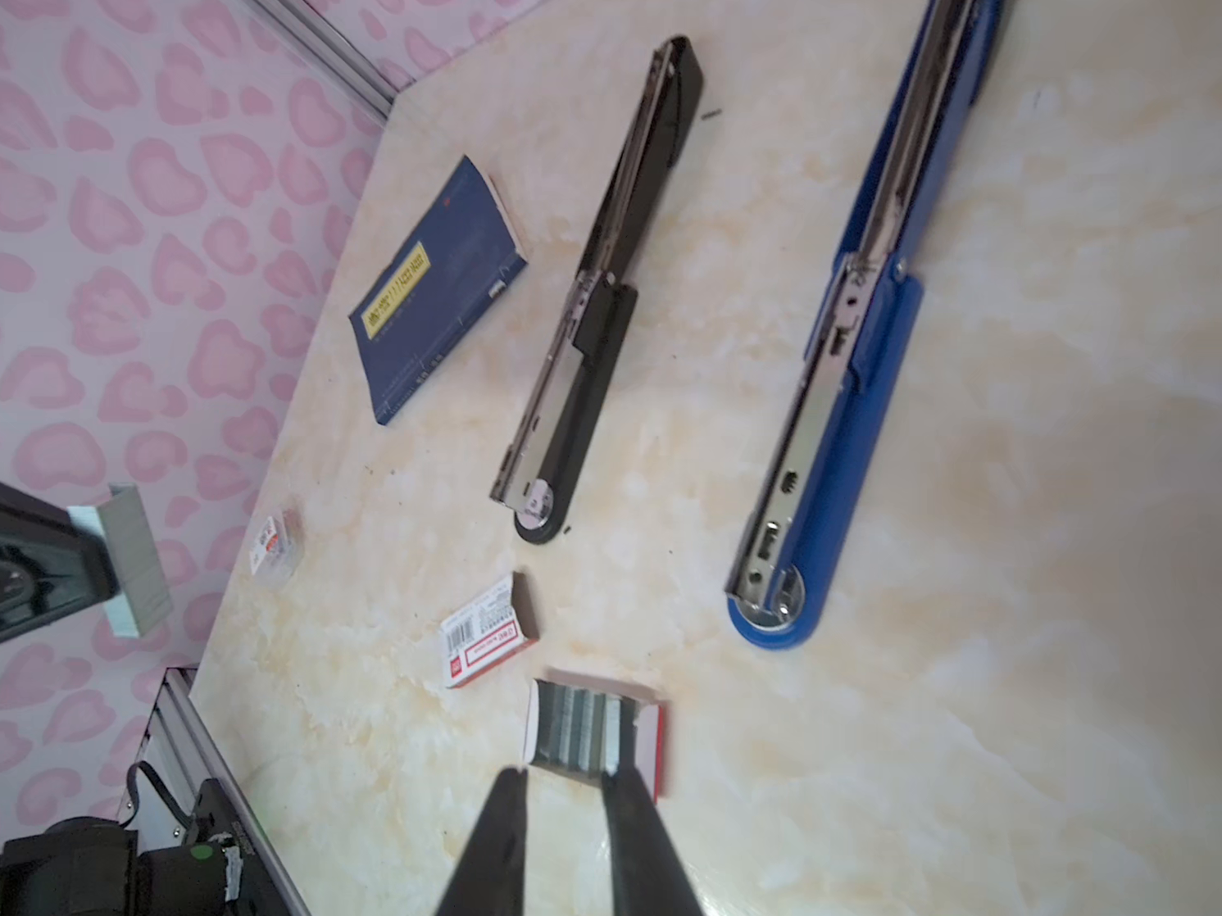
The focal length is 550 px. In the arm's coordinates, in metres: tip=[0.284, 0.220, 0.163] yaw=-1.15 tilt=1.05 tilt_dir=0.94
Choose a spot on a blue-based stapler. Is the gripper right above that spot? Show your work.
Blue-based stapler: at (778, 586)
Going straight down, the gripper lands at: (832, 755)
Error right in the image: about -0.003 m
Error up in the image: about 0.056 m
Image right, in the arm's axes = (cos(yaw), sin(yaw)) = (cos(-1.15), sin(-1.15)) = (0.408, -0.913)
Image up, in the arm's axes = (-sin(yaw), cos(yaw)) = (0.913, 0.408)
Move = error right * image right + error up * image up = -0.003 * (0.408, -0.913) + 0.056 * (0.913, 0.408) = (0.050, 0.026) m
New position = tip + move = (0.284, 0.220) + (0.050, 0.026) = (0.334, 0.246) m
Length of the move = sqrt(0.050^2 + 0.026^2) = 0.056 m
Lined up (within 0.02 m)? 0.056 >= 0.02, so no
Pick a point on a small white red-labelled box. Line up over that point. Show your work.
Small white red-labelled box: at (488, 630)
Going straight down, the gripper lands at: (832, 755)
Error right in the image: about -0.173 m
Error up in the image: about 0.058 m
Image right, in the arm's axes = (cos(yaw), sin(yaw)) = (cos(-1.15), sin(-1.15)) = (0.408, -0.913)
Image up, in the arm's axes = (-sin(yaw), cos(yaw)) = (0.913, 0.408)
Move = error right * image right + error up * image up = -0.173 * (0.408, -0.913) + 0.058 * (0.913, 0.408) = (-0.018, 0.182) m
New position = tip + move = (0.284, 0.220) + (-0.018, 0.182) = (0.266, 0.402) m
Length of the move = sqrt((-0.018)^2 + 0.182^2) = 0.183 m
Lined up already (within 0.02 m)? 0.183 >= 0.02, so no
